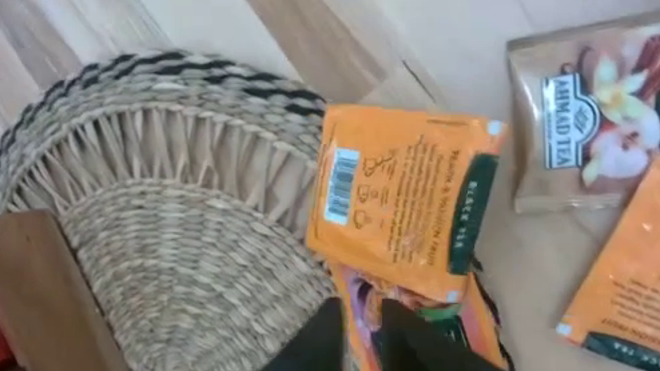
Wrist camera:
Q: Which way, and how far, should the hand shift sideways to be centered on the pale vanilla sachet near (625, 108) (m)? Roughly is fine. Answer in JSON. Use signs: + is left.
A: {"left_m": -0.10}
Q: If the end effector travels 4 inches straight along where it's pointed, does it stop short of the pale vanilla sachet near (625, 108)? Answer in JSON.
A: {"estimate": false}
